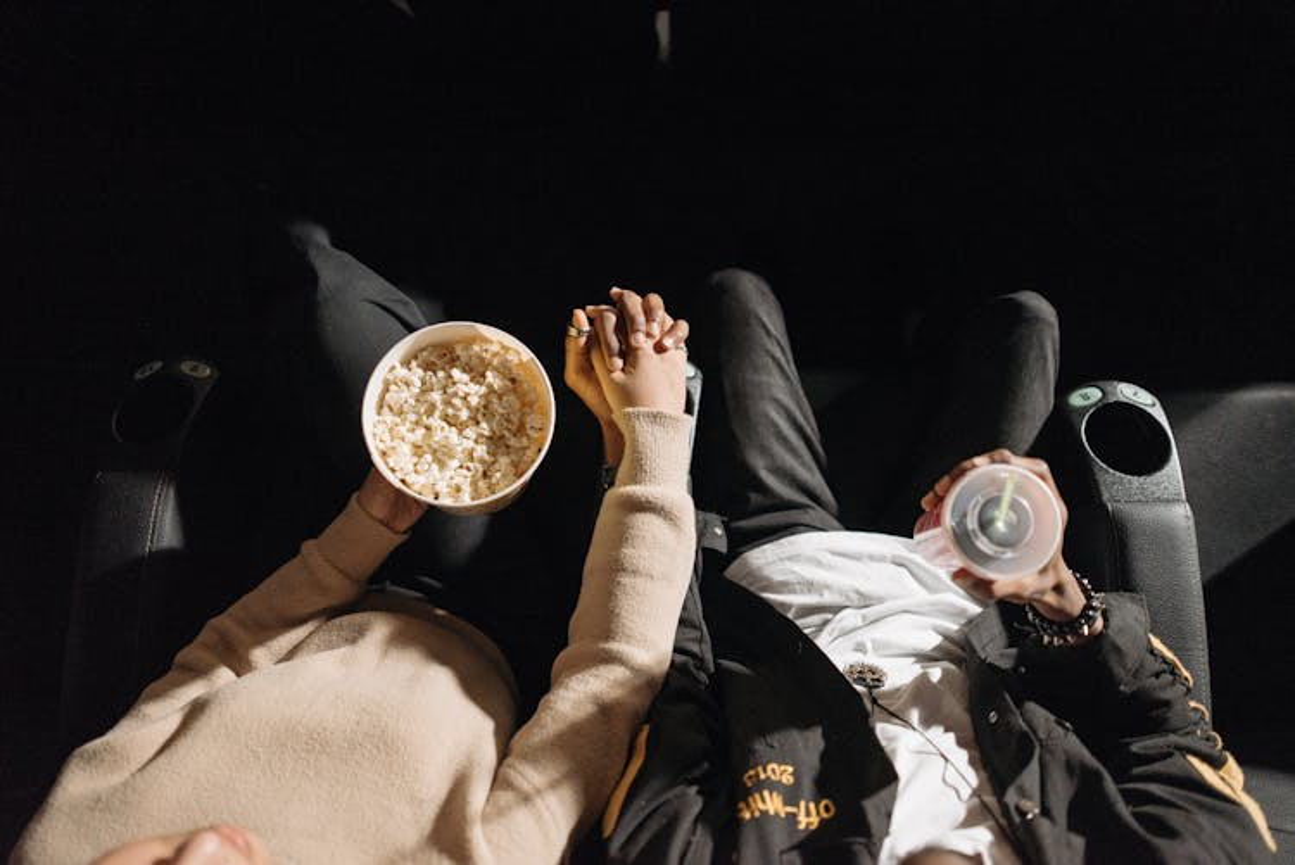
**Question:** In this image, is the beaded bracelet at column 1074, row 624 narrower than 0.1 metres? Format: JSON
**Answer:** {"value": true}

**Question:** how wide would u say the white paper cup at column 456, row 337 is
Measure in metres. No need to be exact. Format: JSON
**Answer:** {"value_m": 0.18}

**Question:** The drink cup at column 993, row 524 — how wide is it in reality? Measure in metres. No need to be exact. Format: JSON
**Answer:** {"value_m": 0.09}

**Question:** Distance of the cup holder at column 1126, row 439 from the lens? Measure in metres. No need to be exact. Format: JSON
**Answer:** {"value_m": 1.00}

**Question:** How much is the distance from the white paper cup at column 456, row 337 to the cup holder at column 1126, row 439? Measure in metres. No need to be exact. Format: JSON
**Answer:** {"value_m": 0.77}

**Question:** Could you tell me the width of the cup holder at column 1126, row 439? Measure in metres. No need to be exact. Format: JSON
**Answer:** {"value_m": 0.11}

